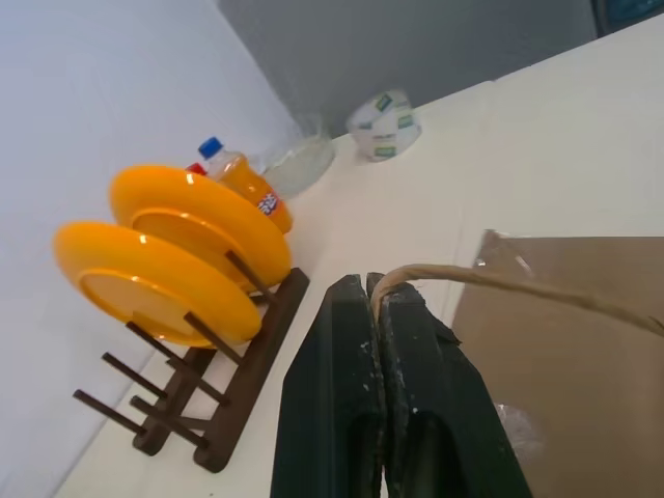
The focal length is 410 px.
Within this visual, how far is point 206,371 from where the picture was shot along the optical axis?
1.379 ft

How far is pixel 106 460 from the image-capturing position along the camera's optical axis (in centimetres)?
41.6

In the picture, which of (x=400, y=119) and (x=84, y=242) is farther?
(x=400, y=119)

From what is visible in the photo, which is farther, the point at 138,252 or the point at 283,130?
the point at 283,130

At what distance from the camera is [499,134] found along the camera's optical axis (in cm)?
46.1

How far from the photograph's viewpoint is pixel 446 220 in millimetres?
399

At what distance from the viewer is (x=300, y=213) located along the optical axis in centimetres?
59.0

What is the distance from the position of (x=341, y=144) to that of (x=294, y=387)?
66.7 cm

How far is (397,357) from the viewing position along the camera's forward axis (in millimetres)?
64

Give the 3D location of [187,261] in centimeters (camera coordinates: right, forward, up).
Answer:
(-10.6, 30.1, -0.9)

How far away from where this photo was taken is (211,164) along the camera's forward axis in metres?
0.518

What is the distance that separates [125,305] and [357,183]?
1.072 feet

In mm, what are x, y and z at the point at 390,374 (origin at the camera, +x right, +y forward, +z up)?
(9, 63, -19)

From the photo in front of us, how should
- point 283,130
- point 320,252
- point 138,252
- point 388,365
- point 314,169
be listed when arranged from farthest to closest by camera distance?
point 283,130, point 314,169, point 320,252, point 138,252, point 388,365

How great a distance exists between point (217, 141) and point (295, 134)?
27.3cm

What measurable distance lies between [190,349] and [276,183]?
29.0 centimetres

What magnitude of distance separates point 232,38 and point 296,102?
0.160m

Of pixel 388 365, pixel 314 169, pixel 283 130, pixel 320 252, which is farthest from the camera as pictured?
pixel 283 130

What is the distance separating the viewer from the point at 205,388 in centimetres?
34.7

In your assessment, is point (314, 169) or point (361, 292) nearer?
point (361, 292)

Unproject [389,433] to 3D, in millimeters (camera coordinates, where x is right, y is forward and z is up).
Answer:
(9, 61, -27)

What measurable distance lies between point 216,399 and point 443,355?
1.061 feet

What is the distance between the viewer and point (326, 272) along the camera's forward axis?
0.444 metres
